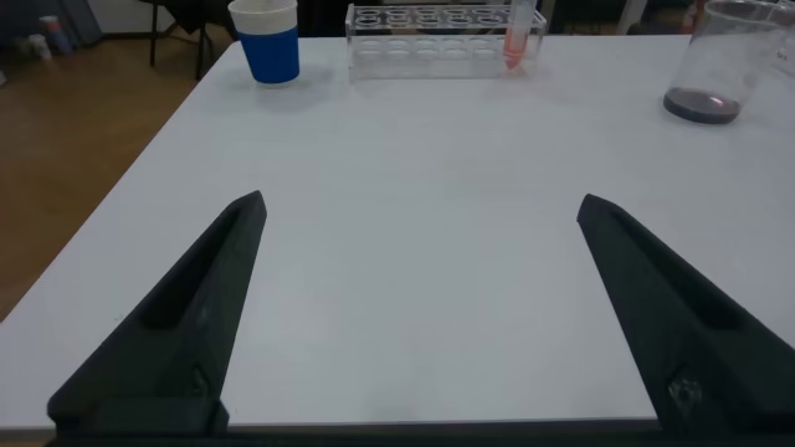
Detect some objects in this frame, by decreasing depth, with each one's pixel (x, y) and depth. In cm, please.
blue and white cup: [267, 30], 44.4 cm
clear beaker with dark liquid: [723, 61], 38.5 cm

